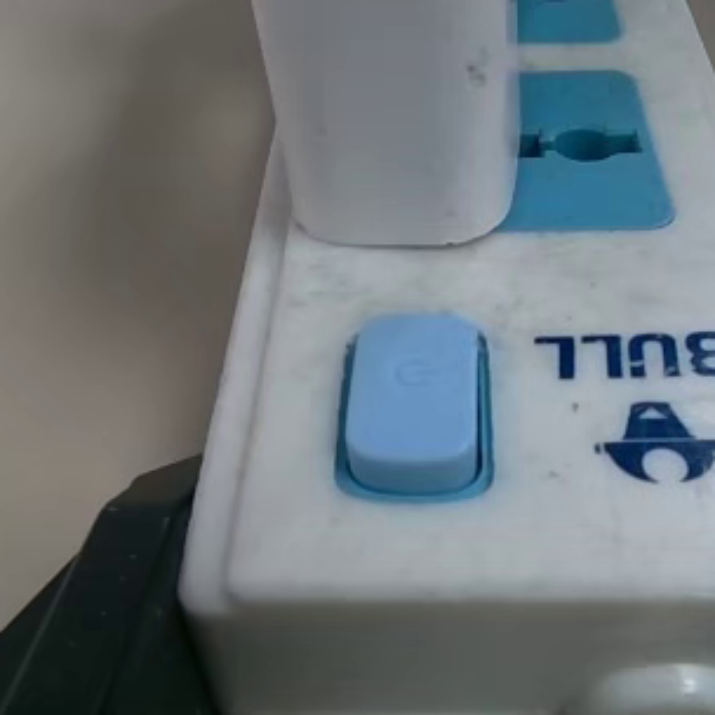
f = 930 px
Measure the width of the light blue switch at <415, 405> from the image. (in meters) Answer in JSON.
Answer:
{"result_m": 0.011}
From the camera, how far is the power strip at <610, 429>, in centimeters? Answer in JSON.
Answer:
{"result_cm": 7.9}
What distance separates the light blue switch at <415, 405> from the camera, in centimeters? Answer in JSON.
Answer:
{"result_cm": 7.6}
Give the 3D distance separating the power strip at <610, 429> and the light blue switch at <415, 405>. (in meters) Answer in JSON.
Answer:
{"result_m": 0.017}
